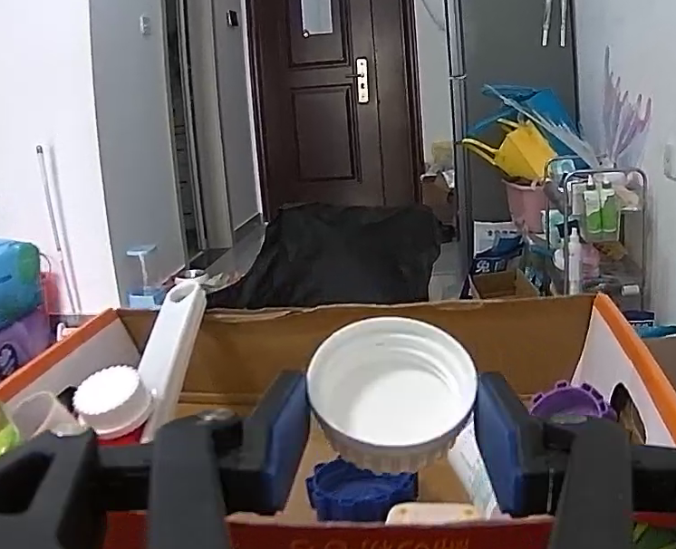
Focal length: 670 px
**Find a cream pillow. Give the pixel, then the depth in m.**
not in this picture

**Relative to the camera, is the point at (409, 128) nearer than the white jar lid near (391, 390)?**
no

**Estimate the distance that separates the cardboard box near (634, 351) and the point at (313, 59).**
4.47 m

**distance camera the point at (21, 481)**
0.08 m

